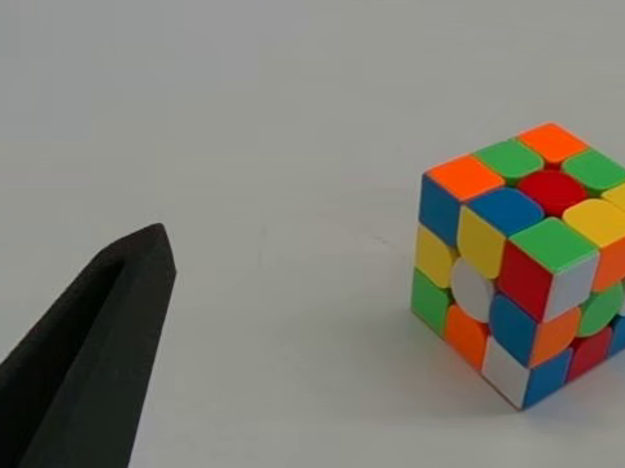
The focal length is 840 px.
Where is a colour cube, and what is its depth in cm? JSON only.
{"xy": [547, 228], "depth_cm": 23.7}
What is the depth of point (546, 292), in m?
0.230
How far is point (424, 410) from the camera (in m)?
0.258
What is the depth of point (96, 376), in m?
0.087
